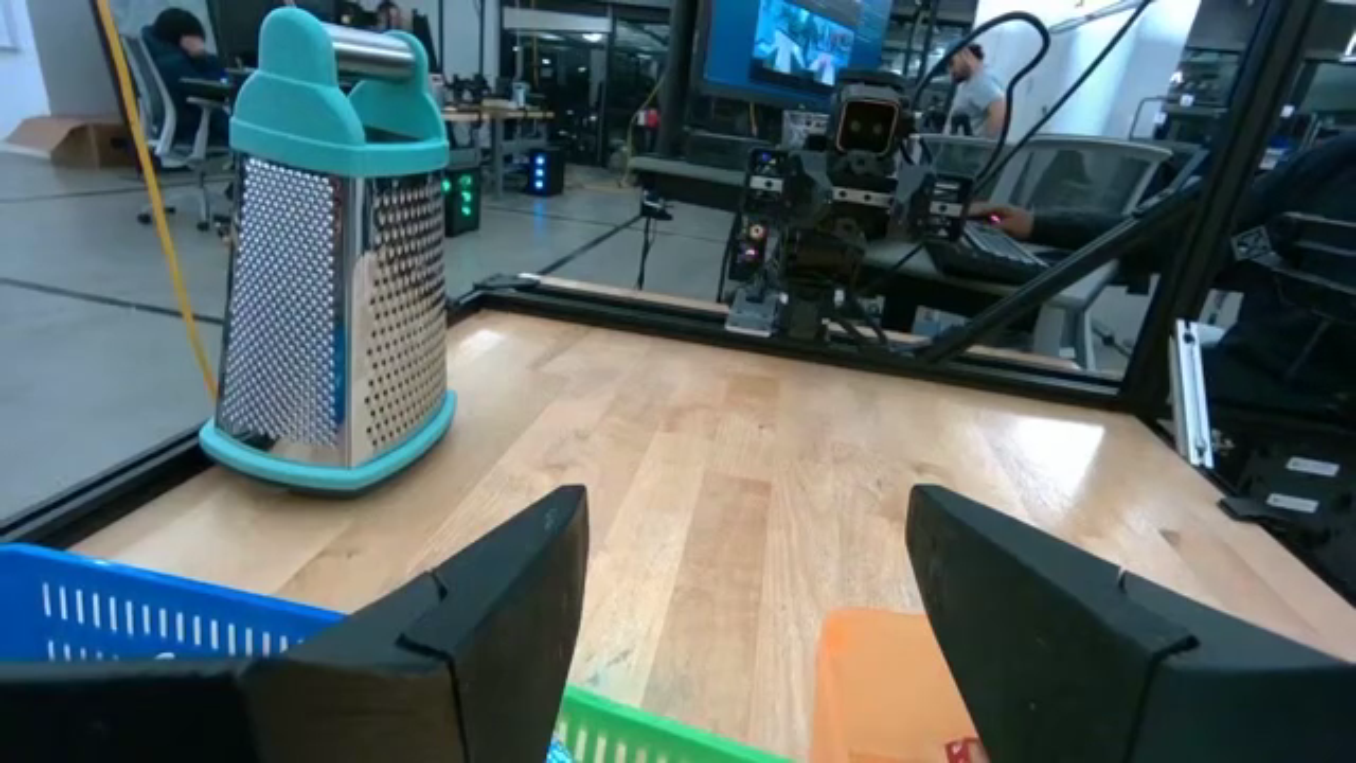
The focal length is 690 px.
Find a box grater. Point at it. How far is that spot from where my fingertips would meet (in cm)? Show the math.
Where the fingertips would meet: pixel (747, 509), depth ≈ 11.0 cm
Box grater: pixel (335, 255), depth ≈ 35.6 cm
Ahead = object depth - fingertip depth = 35.6 - 11.0 = 24.6 cm
Right of the fingertips ≈ -19.2 cm
Down from the fingertips ≈ -8.9 cm
Straight-line distance = sqrt(ahead^2 + right^2 + down^2) = sqrt(24.6^2 + (-19.2)^2 + (-8.9)^2) = 32.5 cm
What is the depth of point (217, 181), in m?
4.462
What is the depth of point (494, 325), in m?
0.735
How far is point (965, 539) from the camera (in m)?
0.088
